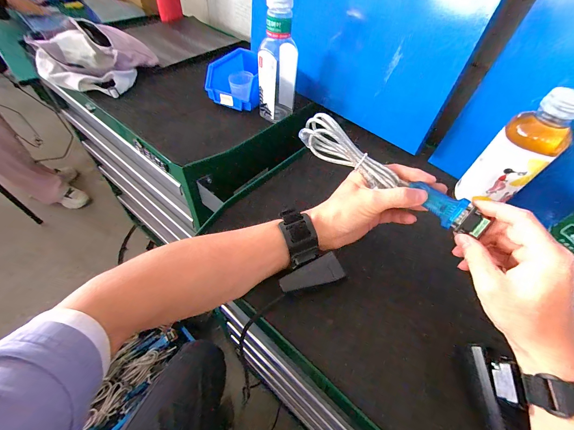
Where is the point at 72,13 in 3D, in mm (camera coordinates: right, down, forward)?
(-1073, -1010, 1292)

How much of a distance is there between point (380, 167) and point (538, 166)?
211 millimetres

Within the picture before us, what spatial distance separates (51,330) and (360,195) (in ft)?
0.97

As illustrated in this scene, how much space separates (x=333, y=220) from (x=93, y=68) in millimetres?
612

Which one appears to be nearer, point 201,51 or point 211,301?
point 211,301

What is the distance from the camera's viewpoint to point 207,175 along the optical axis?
1.421ft

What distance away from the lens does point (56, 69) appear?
51.4 cm

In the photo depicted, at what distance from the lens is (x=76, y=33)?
1.887ft

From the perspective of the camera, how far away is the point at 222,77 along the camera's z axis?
54.0 cm

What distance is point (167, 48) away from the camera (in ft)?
2.29

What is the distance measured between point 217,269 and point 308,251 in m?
0.10

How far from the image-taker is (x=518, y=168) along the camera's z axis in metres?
0.33

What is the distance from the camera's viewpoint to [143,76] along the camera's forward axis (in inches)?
23.11

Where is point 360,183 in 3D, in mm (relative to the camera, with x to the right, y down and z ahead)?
(86, -36, 297)

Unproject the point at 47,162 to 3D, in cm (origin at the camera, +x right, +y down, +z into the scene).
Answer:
(-136.2, -30.0, 146.5)

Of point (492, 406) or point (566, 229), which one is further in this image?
point (566, 229)

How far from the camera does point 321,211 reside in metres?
0.29

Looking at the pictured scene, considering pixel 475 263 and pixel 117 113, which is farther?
pixel 117 113

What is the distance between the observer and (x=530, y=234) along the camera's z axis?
0.23 metres

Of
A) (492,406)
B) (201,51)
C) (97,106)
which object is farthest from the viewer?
(201,51)

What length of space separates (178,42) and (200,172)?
1.786ft

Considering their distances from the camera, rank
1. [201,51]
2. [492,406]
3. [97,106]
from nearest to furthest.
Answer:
[492,406] < [97,106] < [201,51]

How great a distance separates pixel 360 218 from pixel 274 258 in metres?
0.10
